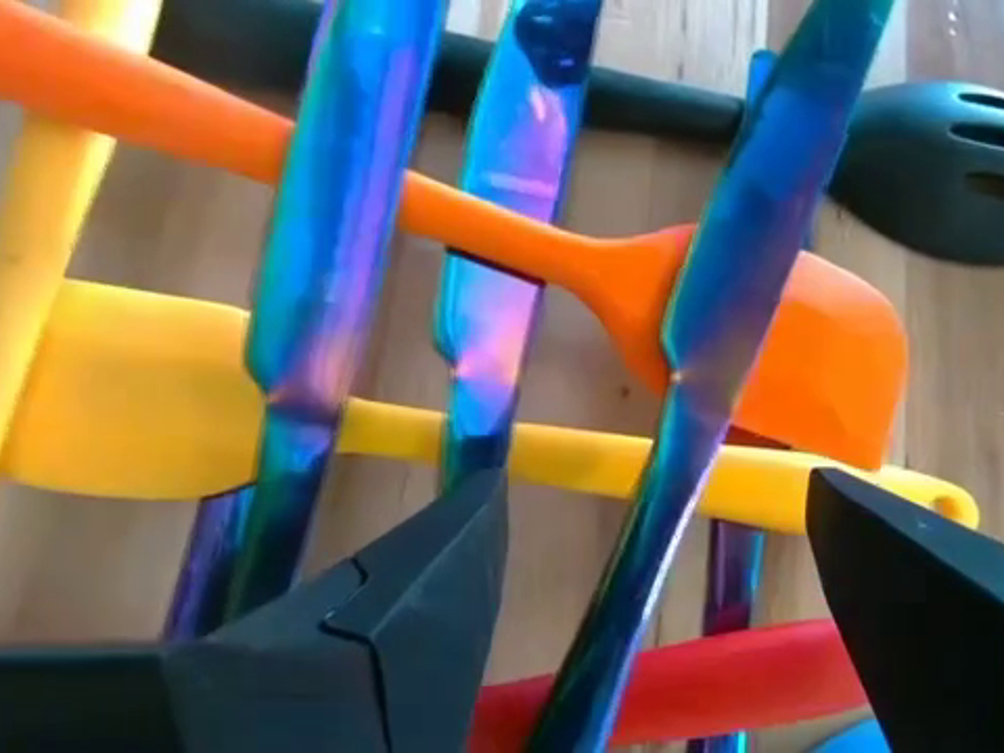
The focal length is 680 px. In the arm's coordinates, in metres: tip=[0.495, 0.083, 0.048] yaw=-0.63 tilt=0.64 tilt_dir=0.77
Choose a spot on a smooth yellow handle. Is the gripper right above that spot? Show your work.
Smooth yellow handle: at (59, 157)
Where the gripper would land: (653, 497)
Offset right in the image: about -0.107 m
Offset up in the image: about 0.057 m
Image right, in the arm's axes = (cos(yaw), sin(yaw)) = (cos(-0.63), sin(-0.63)) = (0.808, -0.589)
Image up, in the arm's axes = (-sin(yaw), cos(yaw)) = (0.589, 0.808)
Move = offset right * image right + offset up * image up = -0.107 * (0.808, -0.589) + 0.057 * (0.589, 0.808) = (-0.053, 0.109) m
New position = tip + move = (0.495, 0.083) + (-0.053, 0.109) = (0.442, 0.192) m
Length of the move = sqrt((-0.053)^2 + 0.109^2) = 0.121 m
Lined up (within 0.02 m)? 0.121 >= 0.02, so no
